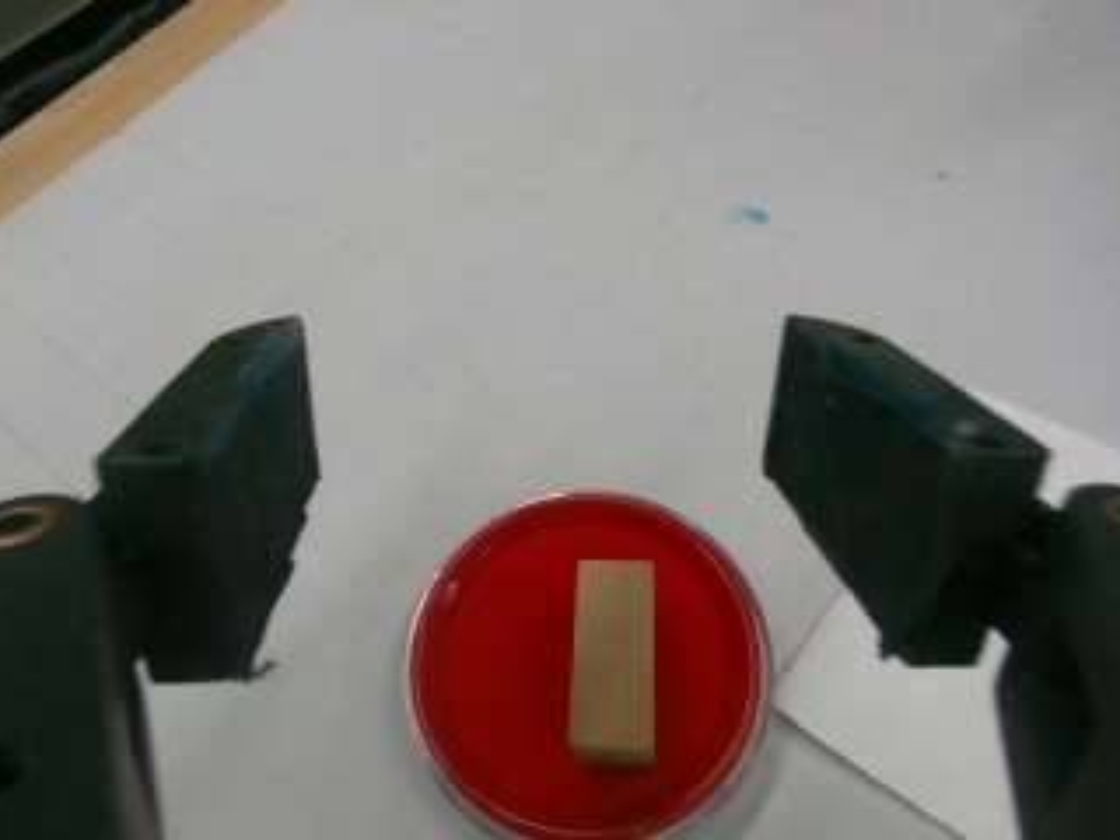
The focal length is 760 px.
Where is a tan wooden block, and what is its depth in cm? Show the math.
Location: (614, 582)
Endpoints: (575, 663), (652, 663)
Size in the image = 652 - 575 = 77 px
True size ≈ 1.4 cm
Distance = focal length * true size / size in the image = 760 * 1.4 / 77 = 13.8 cm
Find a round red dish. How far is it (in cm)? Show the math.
Location: (491, 628)
Endpoints: (411, 665), (768, 665)
Size in the image = 768 - 411 = 357 px
True size ≈ 7.6 cm
Distance = focal length * true size / size in the image = 760 * 7.6 / 357 = 16.2 cm
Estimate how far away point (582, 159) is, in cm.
27.0
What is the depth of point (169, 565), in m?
0.076
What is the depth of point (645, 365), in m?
0.217
